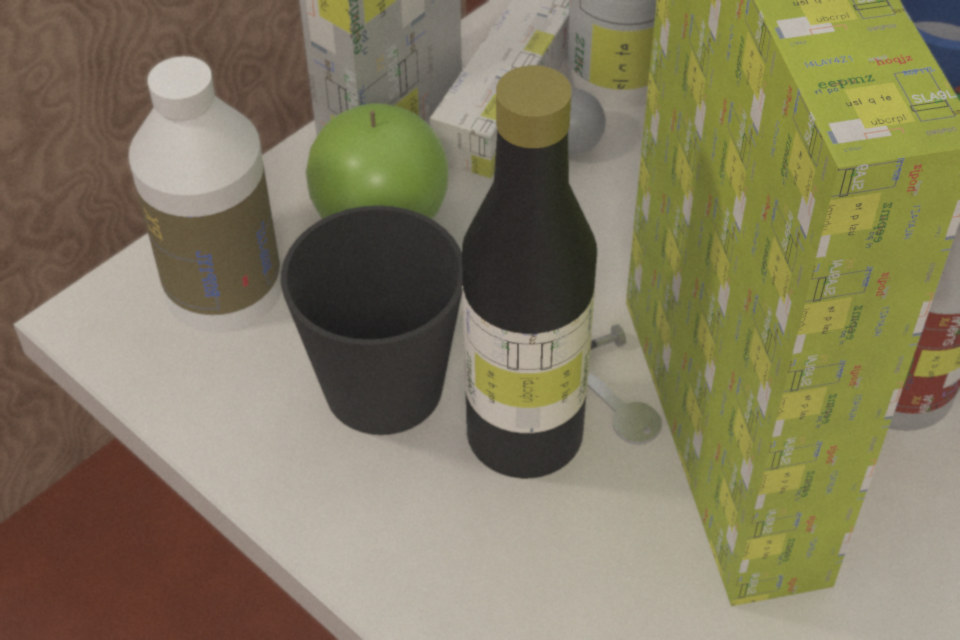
The distance between the lens and point x=296, y=43 is 145.2 cm.
The distance between the lens and point x=617, y=16 is 87.6 cm.
The distance between the lens and the bolt at x=610, y=338 is 80.6 cm.
The distance between the lens and the bottle at x=528, y=288 is 65.0 cm.
The distance between the lens and point x=294, y=80 is 148.0 cm.
